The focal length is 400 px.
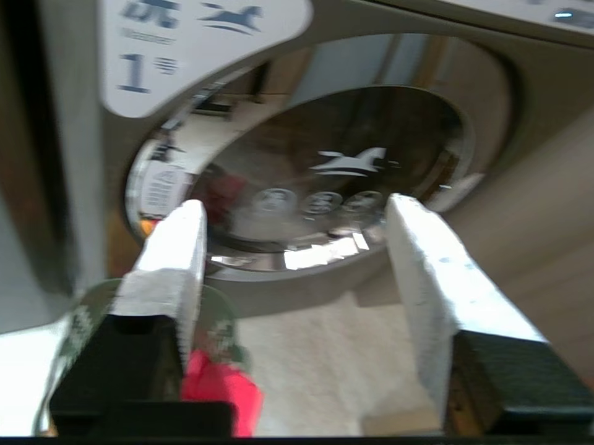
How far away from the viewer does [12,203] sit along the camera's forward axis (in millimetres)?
451

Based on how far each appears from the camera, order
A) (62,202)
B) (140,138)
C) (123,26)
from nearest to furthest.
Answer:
(123,26) < (140,138) < (62,202)

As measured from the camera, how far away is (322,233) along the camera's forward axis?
24.86 inches

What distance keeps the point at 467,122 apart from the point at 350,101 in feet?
0.567

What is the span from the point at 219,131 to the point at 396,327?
37.00 inches

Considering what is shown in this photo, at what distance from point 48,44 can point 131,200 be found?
18.6 cm

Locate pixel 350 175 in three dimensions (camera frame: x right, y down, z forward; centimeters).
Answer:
(6.7, -6.1, 52.1)

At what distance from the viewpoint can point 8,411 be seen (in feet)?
2.438

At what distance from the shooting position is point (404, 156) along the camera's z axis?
51.8 cm

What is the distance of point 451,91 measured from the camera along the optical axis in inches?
16.87

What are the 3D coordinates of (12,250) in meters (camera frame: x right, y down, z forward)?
(-0.408, 0.039, 0.530)

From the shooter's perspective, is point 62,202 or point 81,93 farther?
point 62,202

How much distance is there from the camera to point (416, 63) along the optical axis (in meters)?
0.375

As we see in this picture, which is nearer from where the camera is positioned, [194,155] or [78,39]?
[78,39]

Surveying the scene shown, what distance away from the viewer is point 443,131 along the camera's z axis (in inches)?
19.36

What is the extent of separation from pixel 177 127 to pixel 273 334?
2.480 feet

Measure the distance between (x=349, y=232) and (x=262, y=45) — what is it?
387 millimetres

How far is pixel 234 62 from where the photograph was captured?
318 millimetres

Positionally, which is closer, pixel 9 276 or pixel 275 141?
pixel 275 141

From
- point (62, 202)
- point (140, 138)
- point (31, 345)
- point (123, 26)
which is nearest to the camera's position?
point (123, 26)

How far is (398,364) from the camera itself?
1107 mm

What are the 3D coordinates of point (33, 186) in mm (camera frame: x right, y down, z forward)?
(-318, -43, 449)

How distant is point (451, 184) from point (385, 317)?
2.112 ft
